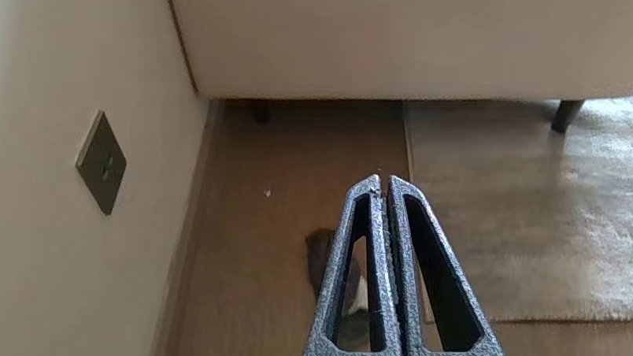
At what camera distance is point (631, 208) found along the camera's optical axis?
3.142 feet

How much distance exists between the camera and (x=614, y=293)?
0.839 meters

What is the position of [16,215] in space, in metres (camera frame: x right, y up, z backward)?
(-0.245, -0.032, -0.428)

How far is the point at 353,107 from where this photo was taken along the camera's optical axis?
3.852ft

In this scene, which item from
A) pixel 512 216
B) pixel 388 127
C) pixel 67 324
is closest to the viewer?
pixel 67 324

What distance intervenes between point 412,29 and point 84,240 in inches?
23.58

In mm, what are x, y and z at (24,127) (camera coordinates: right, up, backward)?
(-244, 41, -444)

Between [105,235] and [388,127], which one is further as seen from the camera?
[388,127]

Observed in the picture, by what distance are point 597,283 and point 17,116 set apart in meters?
0.875

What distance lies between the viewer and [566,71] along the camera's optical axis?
3.005 feet

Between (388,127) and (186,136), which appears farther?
(388,127)

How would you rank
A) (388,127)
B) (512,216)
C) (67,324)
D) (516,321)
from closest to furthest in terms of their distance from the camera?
(67,324)
(516,321)
(512,216)
(388,127)

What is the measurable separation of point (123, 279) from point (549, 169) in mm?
829

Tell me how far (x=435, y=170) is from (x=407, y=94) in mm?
175

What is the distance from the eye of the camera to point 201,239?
3.117 feet

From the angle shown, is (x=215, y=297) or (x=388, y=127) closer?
(x=215, y=297)

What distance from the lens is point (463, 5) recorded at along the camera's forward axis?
0.828 meters

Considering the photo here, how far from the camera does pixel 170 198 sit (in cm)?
82.4

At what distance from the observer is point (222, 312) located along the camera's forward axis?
0.850 meters

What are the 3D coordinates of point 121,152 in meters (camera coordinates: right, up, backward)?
(-0.235, 0.029, -0.633)

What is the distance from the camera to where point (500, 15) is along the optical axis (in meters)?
0.840

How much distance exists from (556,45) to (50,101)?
0.775 metres

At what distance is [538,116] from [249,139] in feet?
2.093
